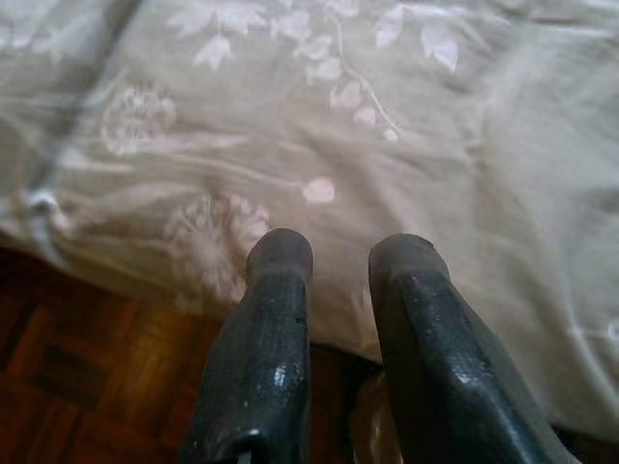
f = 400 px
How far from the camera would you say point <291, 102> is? Maybe 29 centimetres.
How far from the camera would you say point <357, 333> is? Maybe 29 centimetres.
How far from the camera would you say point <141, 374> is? Maybe 72 centimetres.
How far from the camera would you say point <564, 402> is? Maybe 27 centimetres.
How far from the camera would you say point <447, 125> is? Maybe 28 centimetres.
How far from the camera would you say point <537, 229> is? Maybe 27 centimetres.
